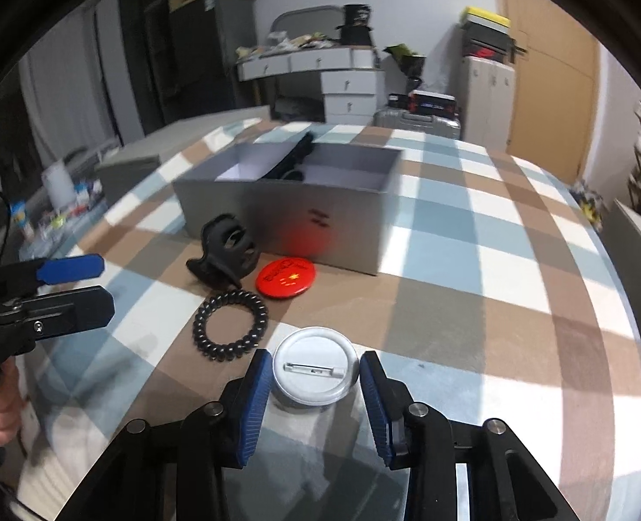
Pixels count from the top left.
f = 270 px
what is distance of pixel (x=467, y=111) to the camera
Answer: Estimated at 1194mm.
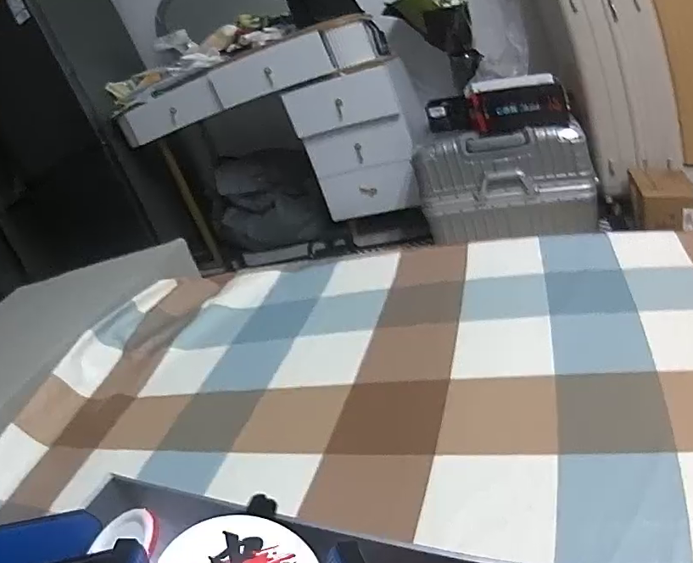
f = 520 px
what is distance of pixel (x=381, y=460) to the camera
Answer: Estimated at 260mm.
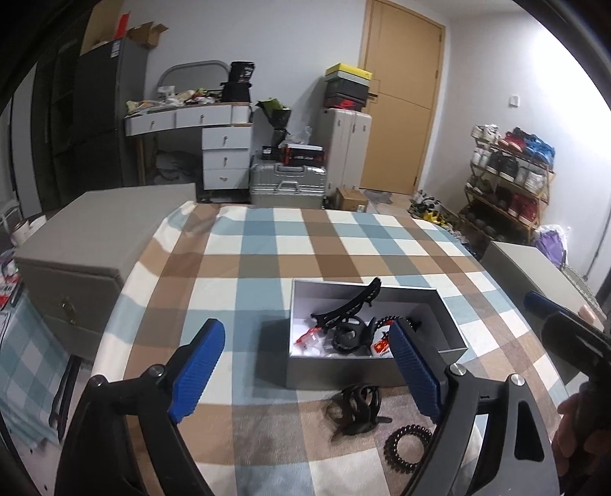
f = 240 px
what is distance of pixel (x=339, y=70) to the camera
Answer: Estimated at 1302mm.
